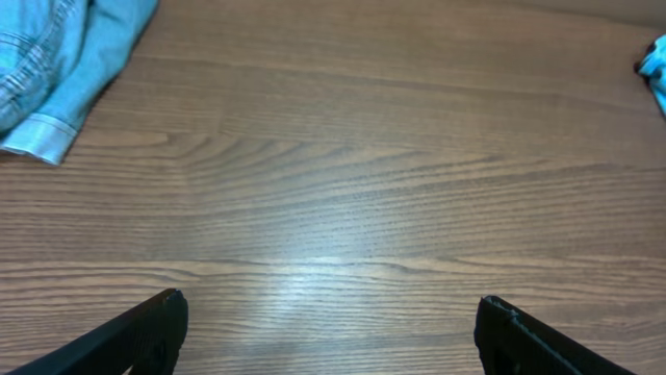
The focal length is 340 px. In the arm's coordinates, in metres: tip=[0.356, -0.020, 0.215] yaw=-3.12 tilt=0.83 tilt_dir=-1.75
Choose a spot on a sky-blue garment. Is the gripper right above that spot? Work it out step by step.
Sky-blue garment: pixel (68, 38)
Going straight down, the gripper lands at: (278, 309)
Offset right in the picture ≈ -0.209 m
Offset up in the picture ≈ 0.231 m
Picture right, in the arm's axes = (cos(yaw), sin(yaw)) = (cos(-3.12), sin(-3.12)) = (-1.000, -0.022)
Picture up, in the arm's axes = (-sin(yaw), cos(yaw)) = (0.022, -1.000)
Move = offset right × picture right + offset up × picture up = -0.209 × (-1.000, -0.022) + 0.231 × (0.022, -1.000) = (0.214, -0.226) m
Goal = tip + move = (0.356, -0.020) + (0.214, -0.226) = (0.570, -0.246) m
Length of the move = √(0.214² + (-0.226)²) = 0.311 m
Lined up (within 0.02 m)? 0.311 ≥ 0.02, so no
